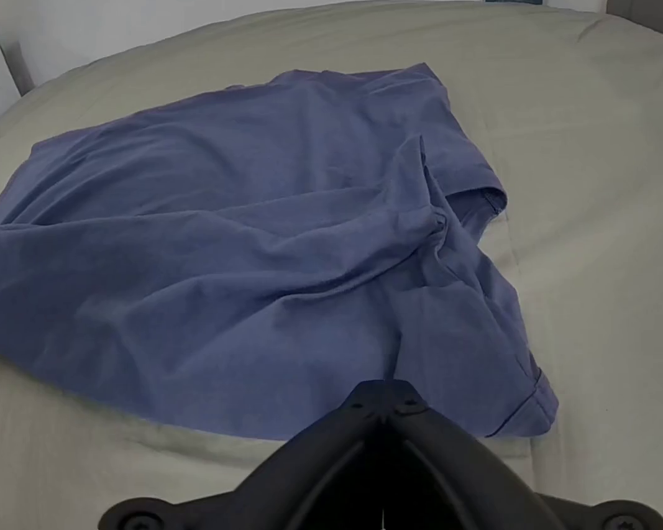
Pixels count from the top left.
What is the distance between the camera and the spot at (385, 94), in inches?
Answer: Looks like 11.6 inches.
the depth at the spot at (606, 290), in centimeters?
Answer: The camera is 16.1 centimeters from the spot at (606, 290).
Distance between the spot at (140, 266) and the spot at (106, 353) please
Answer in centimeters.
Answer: The distance is about 5.9 centimeters.
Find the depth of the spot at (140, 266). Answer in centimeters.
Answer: It's about 20.9 centimeters away.
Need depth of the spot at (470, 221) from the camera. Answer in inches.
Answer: Close to 8.2 inches.
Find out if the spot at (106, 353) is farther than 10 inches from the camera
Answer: Nope.
